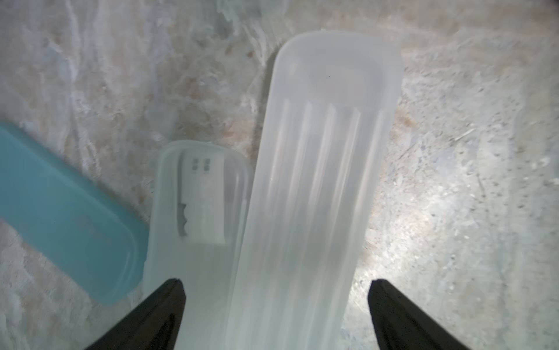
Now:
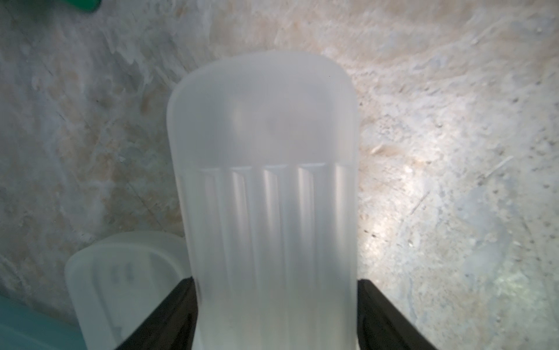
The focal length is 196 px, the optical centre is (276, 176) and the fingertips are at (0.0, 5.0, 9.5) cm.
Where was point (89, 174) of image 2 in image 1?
[175, 90]
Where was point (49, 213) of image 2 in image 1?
[136, 113]
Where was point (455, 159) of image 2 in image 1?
[435, 124]
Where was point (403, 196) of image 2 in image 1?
[395, 144]
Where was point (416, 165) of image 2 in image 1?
[408, 124]
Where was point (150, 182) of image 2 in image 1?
[216, 103]
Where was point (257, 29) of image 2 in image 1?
[317, 14]
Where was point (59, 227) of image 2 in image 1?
[139, 125]
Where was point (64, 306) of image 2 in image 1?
[120, 189]
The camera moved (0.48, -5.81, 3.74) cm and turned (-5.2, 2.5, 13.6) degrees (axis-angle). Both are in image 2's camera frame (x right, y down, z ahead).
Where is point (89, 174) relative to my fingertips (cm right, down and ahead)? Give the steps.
In image 1: (175, 90)
Lens distortion: small, but non-square pixels can throw off triangulation
Estimated depth ≈ 11.6 cm
Right of the camera = (x - centre x) × depth / focal length = (89 - 276) × 11.6 / 196 = -11.1 cm
Down from the camera = (y - centre y) × depth / focal length = (174 - 176) × 11.6 / 196 = -0.1 cm
Offset = (right, down, depth) - fingertips = (-11.1, -0.1, 11.6) - (0.0, 5.0, 9.5) = (-11.1, -5.1, 2.1) cm
Between the fingers? no
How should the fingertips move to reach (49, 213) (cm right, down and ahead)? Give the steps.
In image 1: (136, 113)
Lens distortion: small, but non-square pixels can throw off triangulation
Estimated depth ≈ 12.4 cm
Right of the camera ≈ -14.5 cm
Down from the camera ≈ 2.2 cm
Offset = (right, down, depth) - fingertips = (-14.5, 2.2, 12.4) - (0.0, 5.0, 9.5) = (-14.5, -2.8, 2.9) cm
Between the fingers? no
